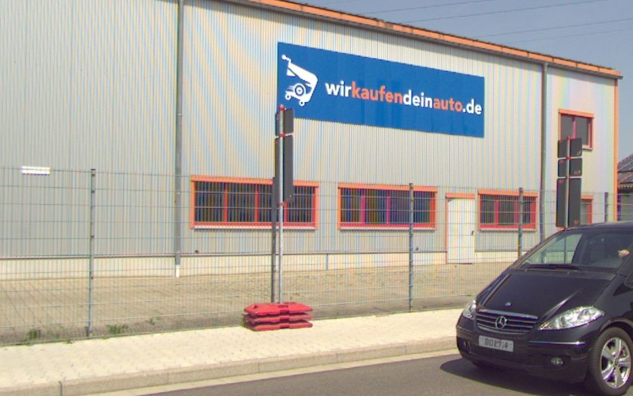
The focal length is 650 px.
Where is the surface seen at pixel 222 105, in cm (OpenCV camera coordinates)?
(-257, -246, 1815)

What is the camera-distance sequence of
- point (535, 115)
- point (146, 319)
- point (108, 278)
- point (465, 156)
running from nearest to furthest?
point (146, 319) < point (108, 278) < point (465, 156) < point (535, 115)

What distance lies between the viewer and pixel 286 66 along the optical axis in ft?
62.6

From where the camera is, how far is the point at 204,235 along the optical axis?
17859 millimetres

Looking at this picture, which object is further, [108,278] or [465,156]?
[465,156]

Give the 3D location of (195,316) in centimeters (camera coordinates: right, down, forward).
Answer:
(-182, 172, 995)

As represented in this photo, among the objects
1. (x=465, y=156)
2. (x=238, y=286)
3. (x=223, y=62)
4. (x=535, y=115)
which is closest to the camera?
(x=238, y=286)

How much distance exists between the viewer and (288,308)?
359 inches

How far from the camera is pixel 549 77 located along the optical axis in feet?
80.4

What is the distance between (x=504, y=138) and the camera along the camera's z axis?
2324 centimetres

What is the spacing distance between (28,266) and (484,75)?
51.5ft

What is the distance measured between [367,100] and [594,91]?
36.2 ft

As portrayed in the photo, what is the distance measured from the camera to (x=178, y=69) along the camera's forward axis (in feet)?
57.3

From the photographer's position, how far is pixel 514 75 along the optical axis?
23619 millimetres

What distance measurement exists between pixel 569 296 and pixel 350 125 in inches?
553

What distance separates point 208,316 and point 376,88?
12.3 m

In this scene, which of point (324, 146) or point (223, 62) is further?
point (324, 146)

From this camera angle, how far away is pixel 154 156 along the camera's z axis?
1726cm

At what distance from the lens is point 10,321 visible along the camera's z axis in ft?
31.1

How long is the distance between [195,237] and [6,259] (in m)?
4.54

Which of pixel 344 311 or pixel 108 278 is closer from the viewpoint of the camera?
pixel 344 311

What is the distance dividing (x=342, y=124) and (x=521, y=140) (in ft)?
25.4

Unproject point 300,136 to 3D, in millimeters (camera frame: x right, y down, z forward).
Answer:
(-462, -1723, 19303)
